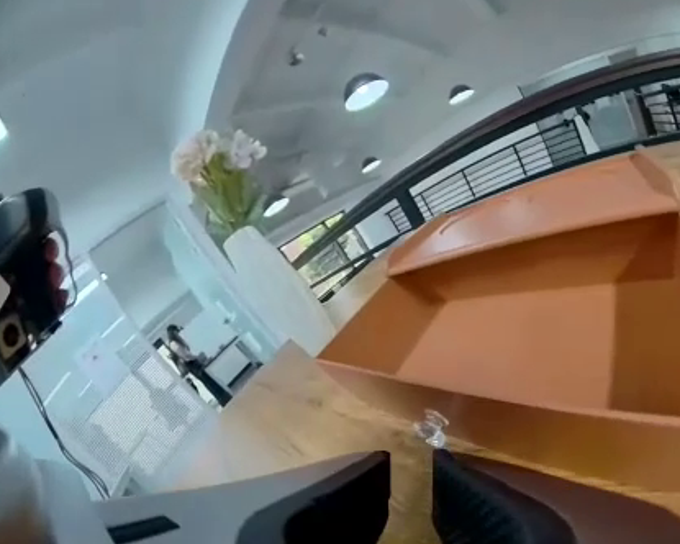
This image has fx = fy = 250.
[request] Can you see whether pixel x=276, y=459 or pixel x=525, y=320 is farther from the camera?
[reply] The farther one is pixel x=276, y=459.
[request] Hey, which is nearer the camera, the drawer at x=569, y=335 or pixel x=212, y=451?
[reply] The drawer at x=569, y=335, it seems.
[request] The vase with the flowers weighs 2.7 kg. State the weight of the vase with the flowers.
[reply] 2.7 kg
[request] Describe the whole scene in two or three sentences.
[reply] A gripper's dark jaws reach towards a small clear object on a wooden surface, next to an open, box-like container. A vase of flowers stands behind it, near a dark railing. The room beyond has a pale ceiling with hanging lamps, and a person is visible in the background.
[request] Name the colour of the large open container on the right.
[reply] Orange
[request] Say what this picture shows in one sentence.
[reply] It shows a tilted view past a gripper's jaws of a small transparent item on a wooden tabletop beside an open container, with a vase of flowers and an indoor space behind.
